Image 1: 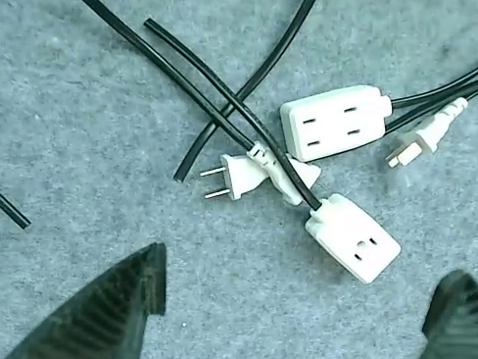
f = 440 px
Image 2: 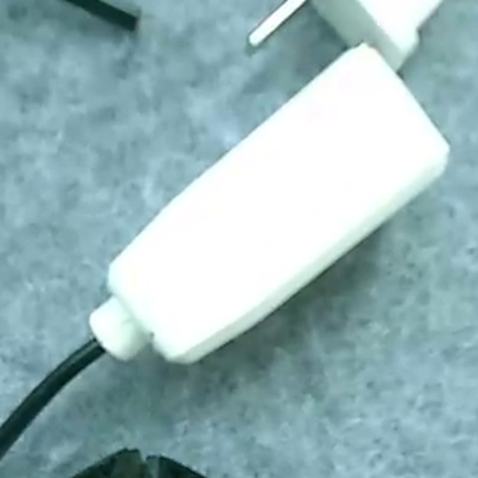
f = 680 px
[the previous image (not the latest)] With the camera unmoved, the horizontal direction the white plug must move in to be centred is left.
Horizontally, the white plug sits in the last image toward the right.
